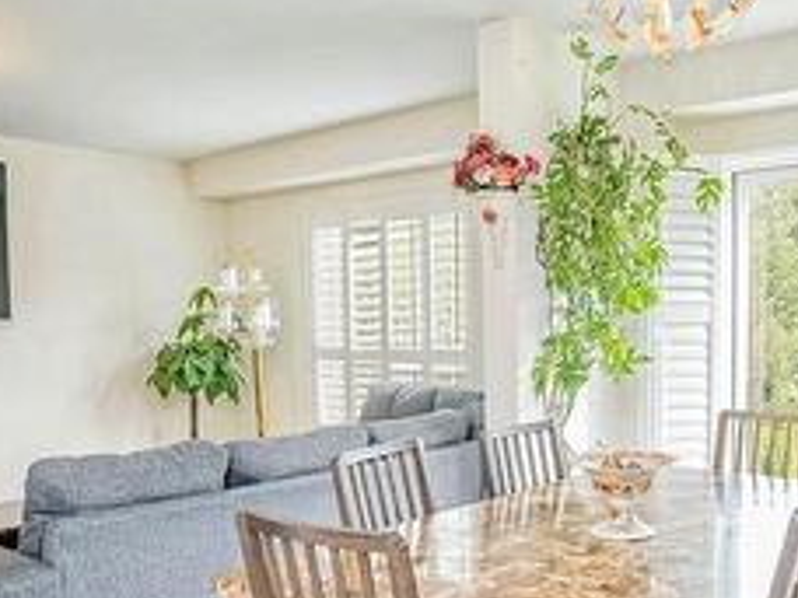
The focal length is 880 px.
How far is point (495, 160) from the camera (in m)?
3.074
